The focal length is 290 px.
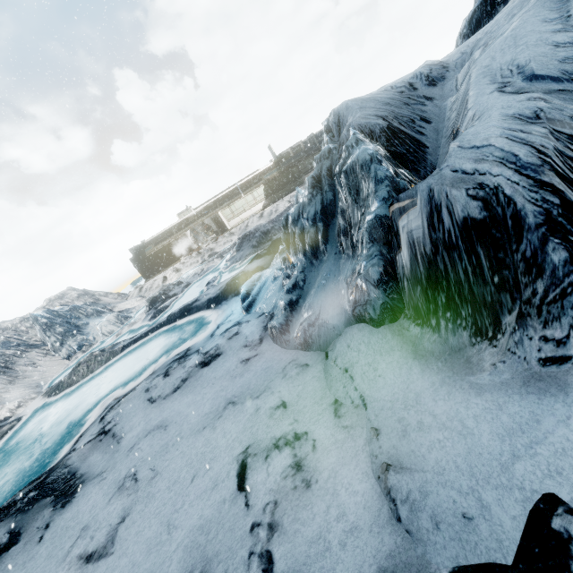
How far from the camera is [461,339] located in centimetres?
461

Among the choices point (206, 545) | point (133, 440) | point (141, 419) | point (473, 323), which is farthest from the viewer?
point (141, 419)

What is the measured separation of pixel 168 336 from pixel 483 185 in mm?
17535

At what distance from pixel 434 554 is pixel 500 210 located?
13.4 ft

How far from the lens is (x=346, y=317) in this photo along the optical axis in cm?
703

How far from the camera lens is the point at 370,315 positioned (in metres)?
6.24

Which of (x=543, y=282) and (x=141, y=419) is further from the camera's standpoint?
(x=141, y=419)

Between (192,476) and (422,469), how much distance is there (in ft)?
16.1

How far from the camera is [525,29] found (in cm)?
597

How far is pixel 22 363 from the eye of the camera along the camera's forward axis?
2498 cm

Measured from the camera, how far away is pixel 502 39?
648cm

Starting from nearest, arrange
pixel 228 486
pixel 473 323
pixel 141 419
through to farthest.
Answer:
pixel 473 323 < pixel 228 486 < pixel 141 419

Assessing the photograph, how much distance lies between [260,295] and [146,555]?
916 centimetres

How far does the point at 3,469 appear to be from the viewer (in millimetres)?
13555

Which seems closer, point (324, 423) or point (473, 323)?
point (473, 323)

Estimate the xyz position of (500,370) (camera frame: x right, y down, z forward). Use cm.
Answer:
(294, 115, 393)

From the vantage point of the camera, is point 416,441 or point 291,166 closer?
point 416,441

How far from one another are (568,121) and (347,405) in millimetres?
5622

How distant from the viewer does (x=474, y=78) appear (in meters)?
6.15

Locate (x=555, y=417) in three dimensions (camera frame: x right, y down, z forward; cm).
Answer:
(294, 143, 313)

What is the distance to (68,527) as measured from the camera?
6926mm

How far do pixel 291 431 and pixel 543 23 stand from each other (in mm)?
9681

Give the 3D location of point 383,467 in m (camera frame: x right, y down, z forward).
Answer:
(1.43, 2.67, 4.21)
